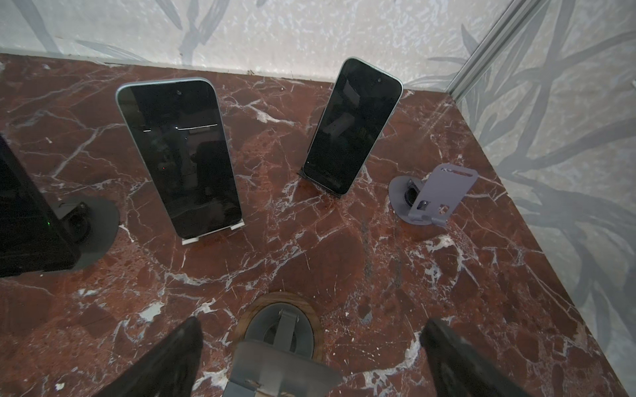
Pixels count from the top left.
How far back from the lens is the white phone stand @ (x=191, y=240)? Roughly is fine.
25 centimeters.
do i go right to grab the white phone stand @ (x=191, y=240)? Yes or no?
No.
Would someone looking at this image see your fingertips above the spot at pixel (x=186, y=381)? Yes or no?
Yes.
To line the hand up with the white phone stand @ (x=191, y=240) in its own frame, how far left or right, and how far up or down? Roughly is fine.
Left: 13 centimeters and down: 6 centimeters.
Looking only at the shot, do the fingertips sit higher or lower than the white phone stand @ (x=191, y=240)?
Lower.
